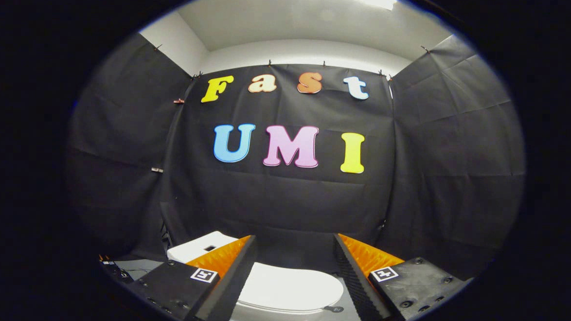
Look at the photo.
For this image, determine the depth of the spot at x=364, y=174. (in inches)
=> 39.2in.
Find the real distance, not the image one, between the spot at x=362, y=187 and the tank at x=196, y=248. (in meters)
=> 1.083m.
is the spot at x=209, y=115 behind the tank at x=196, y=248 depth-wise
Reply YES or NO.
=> YES.
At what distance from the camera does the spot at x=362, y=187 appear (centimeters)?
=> 98.7cm.
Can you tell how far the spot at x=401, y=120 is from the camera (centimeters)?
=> 92.0cm.
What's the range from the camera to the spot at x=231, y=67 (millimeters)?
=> 1283mm.
